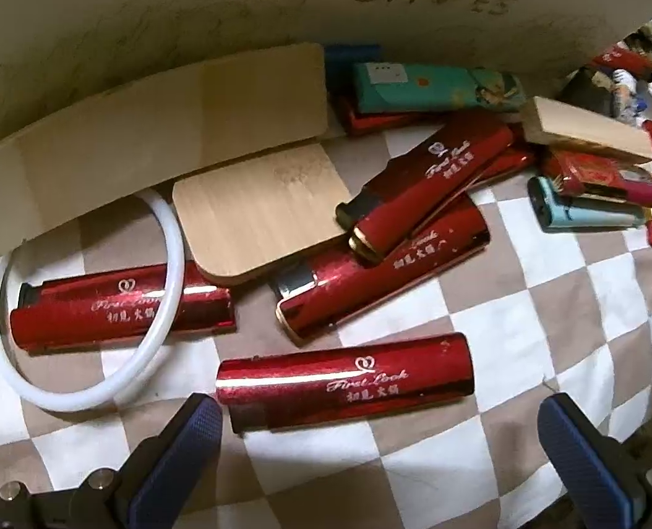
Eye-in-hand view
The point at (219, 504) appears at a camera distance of 10 cm.
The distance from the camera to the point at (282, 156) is 13 cm.
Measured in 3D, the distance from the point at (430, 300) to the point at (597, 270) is 9 cm.
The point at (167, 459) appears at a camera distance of 8 cm.
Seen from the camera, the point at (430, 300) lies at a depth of 13 cm.
